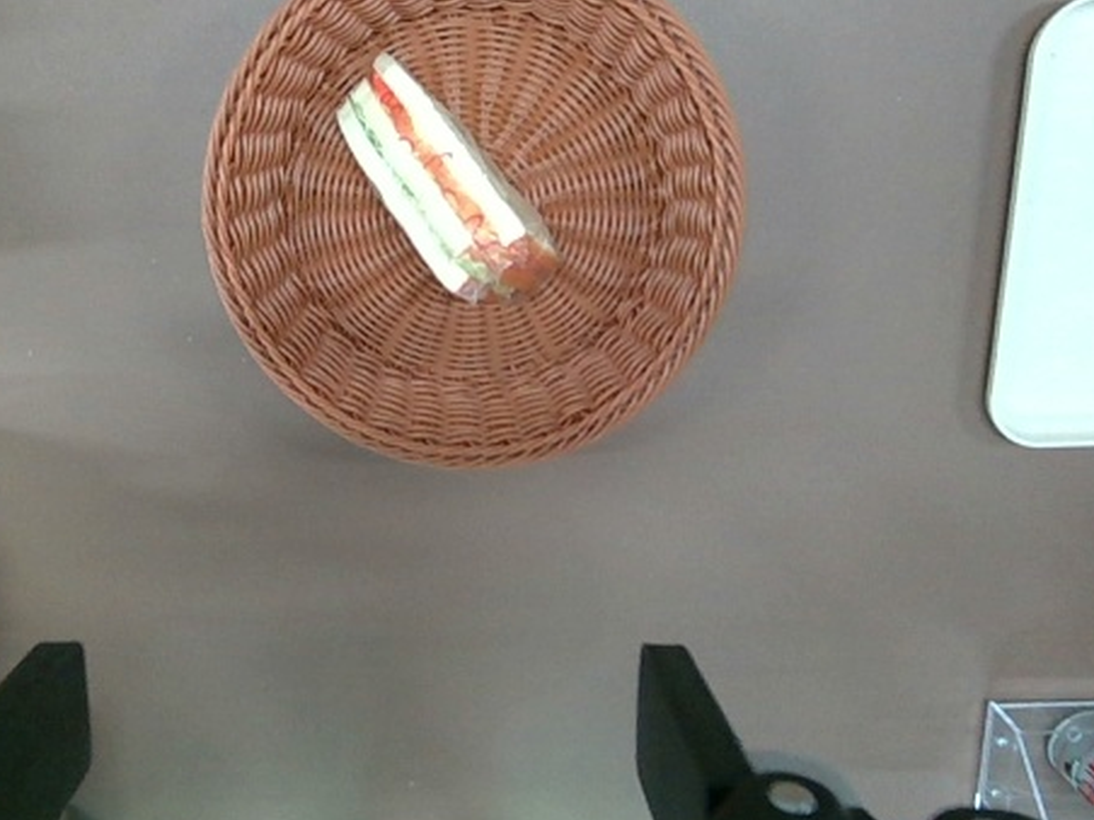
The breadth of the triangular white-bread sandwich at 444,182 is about 5.5 cm.
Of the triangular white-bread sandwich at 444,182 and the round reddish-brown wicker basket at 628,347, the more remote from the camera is the round reddish-brown wicker basket.
